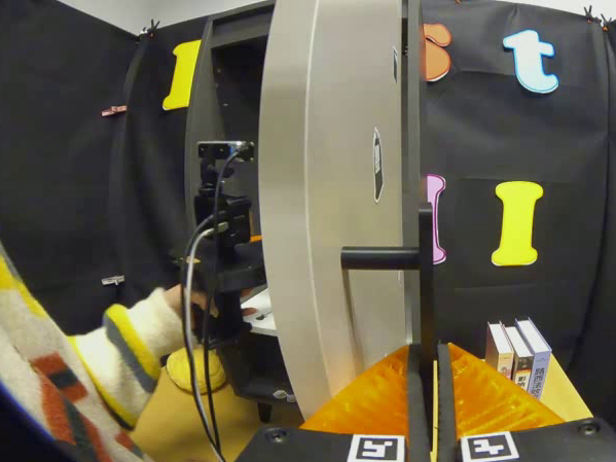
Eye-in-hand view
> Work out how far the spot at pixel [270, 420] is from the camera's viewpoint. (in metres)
About 0.665 m
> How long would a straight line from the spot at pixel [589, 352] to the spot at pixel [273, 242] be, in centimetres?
About 127.4 cm
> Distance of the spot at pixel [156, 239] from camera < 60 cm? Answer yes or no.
No
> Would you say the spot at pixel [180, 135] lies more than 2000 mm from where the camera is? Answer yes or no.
No
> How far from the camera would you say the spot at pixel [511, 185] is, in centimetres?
About 82.3 cm
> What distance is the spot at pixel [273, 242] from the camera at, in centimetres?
About 9.6 cm
